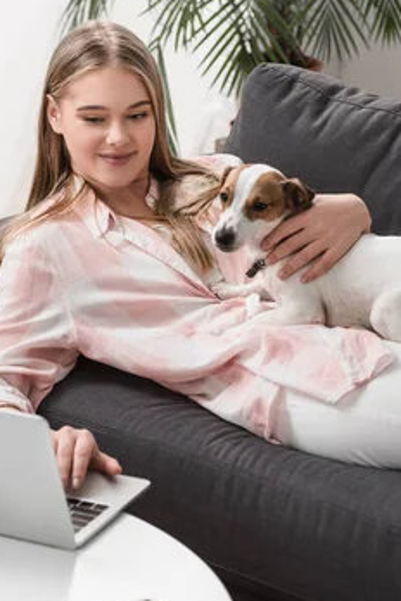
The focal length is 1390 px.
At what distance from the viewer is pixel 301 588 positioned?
1.86 meters

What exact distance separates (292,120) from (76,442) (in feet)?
3.13

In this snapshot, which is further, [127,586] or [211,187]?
[211,187]

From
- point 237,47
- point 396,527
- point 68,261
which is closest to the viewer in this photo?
point 396,527

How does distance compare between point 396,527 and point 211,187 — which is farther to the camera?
point 211,187

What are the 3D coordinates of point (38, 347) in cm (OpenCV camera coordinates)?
(-24, 7, 206)

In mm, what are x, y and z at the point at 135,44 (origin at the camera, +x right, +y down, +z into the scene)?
(-103, -409, 2195)

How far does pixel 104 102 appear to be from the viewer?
83.8 inches

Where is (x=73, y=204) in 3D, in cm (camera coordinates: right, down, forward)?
(-20, -15, 218)

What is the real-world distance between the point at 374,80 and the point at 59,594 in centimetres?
300

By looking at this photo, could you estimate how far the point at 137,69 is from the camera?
7.07 feet

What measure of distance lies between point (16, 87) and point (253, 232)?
6.24 ft

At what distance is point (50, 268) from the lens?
6.85ft

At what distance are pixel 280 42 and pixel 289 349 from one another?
1.42 m

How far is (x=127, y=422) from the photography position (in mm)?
2018

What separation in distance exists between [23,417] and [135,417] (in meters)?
0.65

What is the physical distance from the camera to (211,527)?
192 cm

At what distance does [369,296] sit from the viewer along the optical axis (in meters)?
2.05

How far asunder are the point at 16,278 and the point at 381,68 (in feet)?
7.60

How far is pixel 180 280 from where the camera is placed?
2161 millimetres

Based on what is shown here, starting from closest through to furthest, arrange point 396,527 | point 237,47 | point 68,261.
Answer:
point 396,527 < point 68,261 < point 237,47

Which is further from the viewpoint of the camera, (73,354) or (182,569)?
(73,354)

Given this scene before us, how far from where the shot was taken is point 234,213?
203 centimetres
